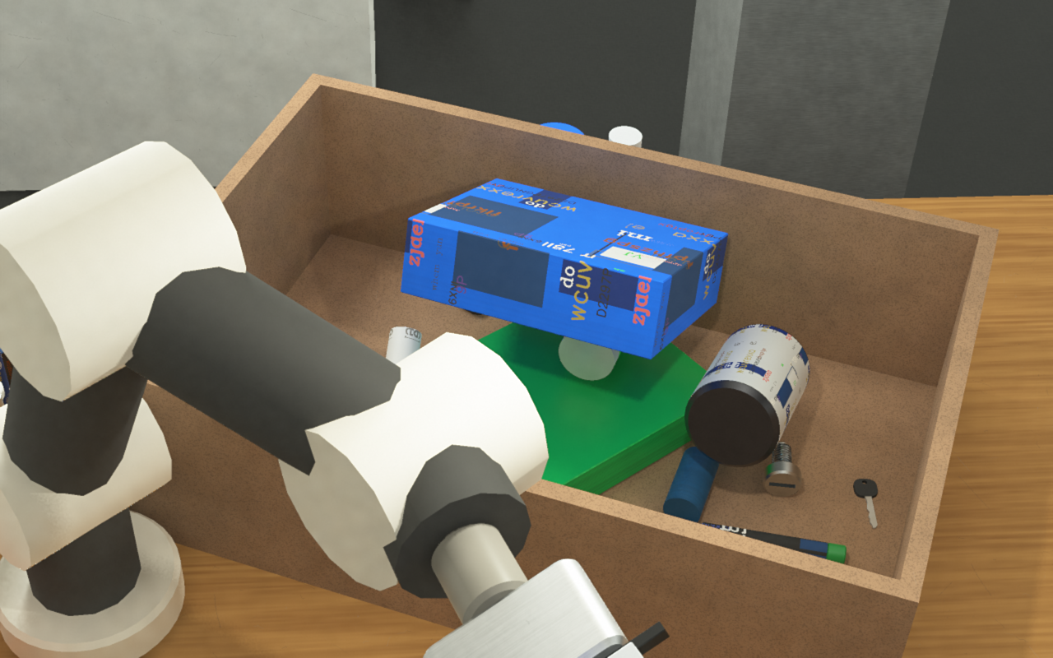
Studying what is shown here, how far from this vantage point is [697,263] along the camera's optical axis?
1.210 m

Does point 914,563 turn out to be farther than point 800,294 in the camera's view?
No

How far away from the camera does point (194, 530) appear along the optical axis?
1.200m

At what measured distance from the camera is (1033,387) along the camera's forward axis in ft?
4.518

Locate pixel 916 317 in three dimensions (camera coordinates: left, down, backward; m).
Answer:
(-0.326, -0.009, -1.331)

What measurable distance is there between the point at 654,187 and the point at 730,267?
3.87 inches

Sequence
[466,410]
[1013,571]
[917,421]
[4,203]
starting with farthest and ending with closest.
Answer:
[4,203] > [917,421] > [1013,571] > [466,410]

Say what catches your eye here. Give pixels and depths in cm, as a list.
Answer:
- box [565,266]: 116.4 cm
- cylinder [690,485]: 123.5 cm

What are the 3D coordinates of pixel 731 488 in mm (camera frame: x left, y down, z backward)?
(-165, 128, -1274)

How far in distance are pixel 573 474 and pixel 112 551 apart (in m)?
0.349

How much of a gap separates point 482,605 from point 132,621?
415mm

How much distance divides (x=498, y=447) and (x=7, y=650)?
0.483 metres

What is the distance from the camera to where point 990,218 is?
61.24 inches

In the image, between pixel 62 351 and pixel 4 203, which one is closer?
pixel 62 351

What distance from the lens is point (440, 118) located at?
1.369m

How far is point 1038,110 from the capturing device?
3058 mm

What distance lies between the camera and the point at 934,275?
4.257ft

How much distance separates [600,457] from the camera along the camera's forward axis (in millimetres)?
1239
